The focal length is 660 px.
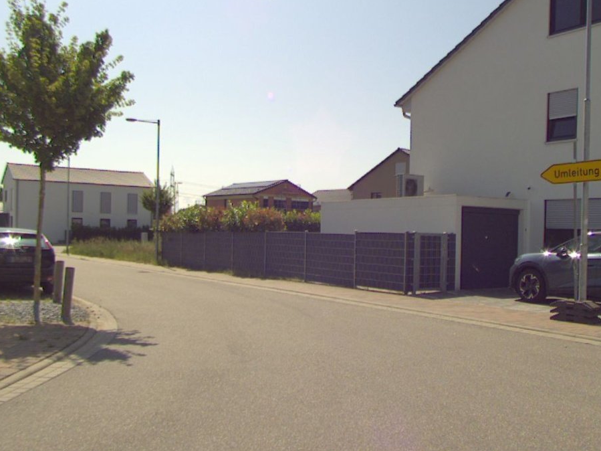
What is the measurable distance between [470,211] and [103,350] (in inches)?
453

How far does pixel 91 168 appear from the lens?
72.7m

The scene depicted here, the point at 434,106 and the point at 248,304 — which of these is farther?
the point at 434,106

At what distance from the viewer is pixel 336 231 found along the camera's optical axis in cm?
2131

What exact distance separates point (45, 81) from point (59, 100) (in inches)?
17.0

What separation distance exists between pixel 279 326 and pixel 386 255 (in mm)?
6569

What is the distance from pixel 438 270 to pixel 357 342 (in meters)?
7.79

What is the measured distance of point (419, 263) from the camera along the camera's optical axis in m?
16.3

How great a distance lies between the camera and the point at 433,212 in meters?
17.8

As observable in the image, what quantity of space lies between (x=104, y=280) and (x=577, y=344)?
1464 centimetres

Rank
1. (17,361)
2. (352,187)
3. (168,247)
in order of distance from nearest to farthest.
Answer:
(17,361) → (168,247) → (352,187)

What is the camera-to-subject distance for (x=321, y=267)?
19.3m

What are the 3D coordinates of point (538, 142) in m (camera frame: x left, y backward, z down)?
(-6.69, -18.60, -2.22)

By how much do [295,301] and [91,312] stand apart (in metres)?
4.38

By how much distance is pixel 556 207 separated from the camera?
18127mm

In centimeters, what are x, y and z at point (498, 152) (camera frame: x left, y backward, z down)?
(-590, -1978, -208)

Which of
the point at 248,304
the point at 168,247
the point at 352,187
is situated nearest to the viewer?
the point at 248,304

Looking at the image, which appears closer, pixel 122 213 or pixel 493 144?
pixel 493 144

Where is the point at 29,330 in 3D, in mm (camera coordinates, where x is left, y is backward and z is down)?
(4050, -9908, 1520)

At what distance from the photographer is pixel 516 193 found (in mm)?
19166

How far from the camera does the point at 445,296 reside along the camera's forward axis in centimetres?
1516

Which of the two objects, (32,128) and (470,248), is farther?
(470,248)

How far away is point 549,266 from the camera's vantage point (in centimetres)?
1403
